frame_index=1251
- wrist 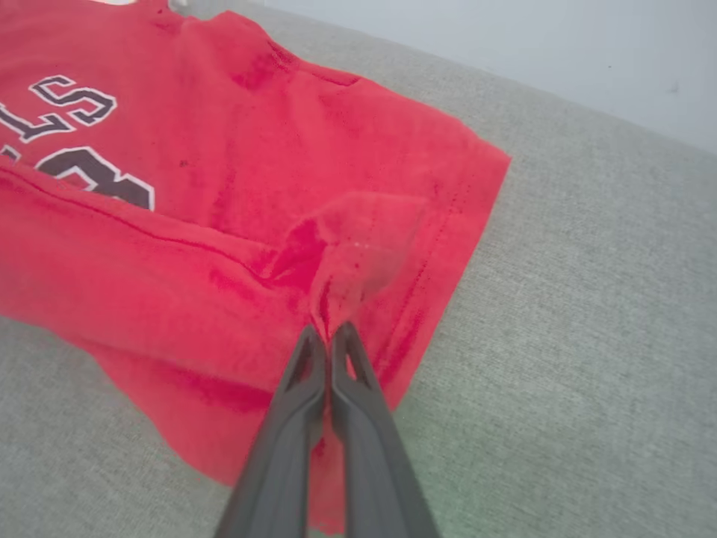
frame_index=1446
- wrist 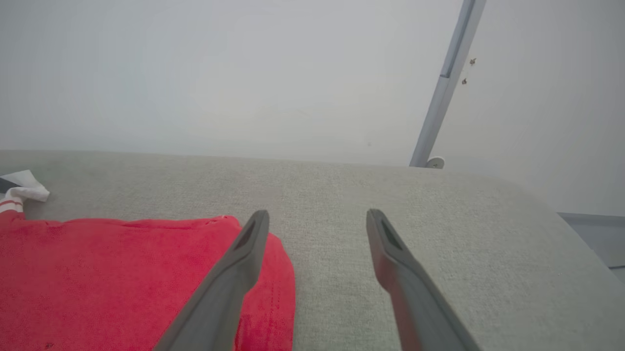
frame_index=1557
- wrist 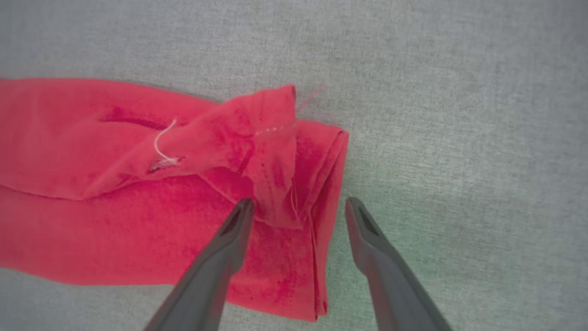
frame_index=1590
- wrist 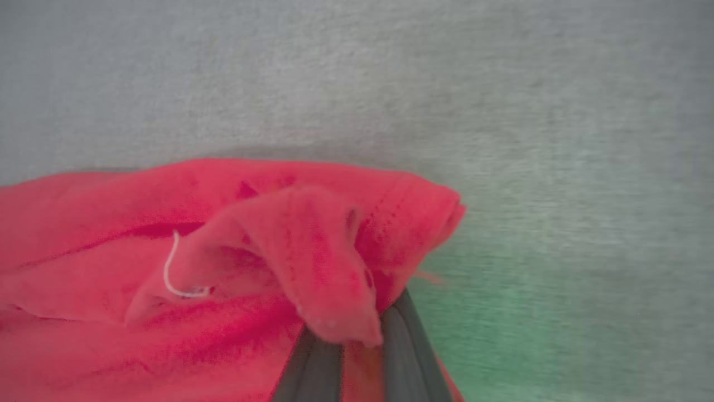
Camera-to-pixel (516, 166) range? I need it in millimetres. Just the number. 100
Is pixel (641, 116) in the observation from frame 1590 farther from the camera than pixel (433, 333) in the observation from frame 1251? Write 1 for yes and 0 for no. 0
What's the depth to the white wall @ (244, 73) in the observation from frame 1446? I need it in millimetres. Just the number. 437
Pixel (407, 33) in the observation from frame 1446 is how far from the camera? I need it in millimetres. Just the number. 408
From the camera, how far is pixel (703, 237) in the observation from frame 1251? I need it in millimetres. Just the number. 220
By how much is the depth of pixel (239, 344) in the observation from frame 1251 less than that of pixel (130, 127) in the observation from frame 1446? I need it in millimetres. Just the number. 354
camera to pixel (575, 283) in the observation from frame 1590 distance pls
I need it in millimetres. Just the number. 93
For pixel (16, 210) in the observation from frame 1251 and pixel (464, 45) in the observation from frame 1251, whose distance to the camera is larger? pixel (464, 45) in the observation from frame 1251
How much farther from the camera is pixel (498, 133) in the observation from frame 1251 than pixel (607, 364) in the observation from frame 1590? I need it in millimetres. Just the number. 151
